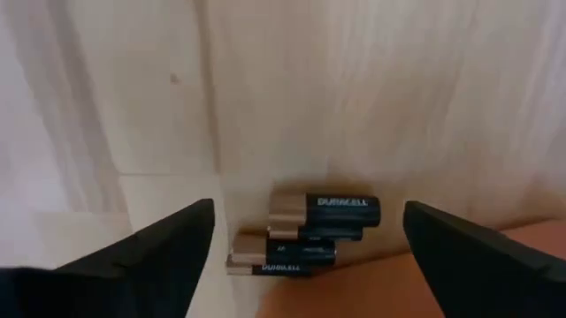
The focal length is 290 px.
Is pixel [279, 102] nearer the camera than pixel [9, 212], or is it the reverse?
Pixel [279, 102]

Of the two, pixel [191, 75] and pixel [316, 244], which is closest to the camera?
Pixel [191, 75]

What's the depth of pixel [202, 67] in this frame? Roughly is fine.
11 cm

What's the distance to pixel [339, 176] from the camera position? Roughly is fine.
12 cm

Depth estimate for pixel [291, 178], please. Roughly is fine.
13 cm

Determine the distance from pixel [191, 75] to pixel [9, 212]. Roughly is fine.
12 cm

